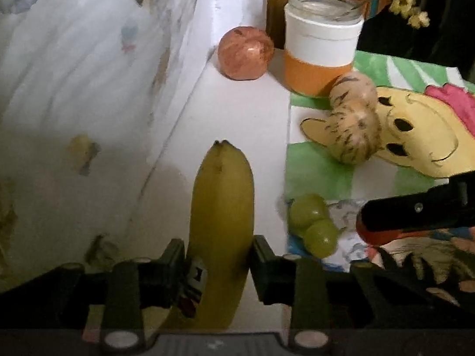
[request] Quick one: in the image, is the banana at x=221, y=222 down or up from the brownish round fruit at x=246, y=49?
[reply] down
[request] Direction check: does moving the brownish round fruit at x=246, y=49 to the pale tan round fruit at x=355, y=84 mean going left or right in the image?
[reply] right
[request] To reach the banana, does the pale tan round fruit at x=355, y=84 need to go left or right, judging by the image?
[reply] left
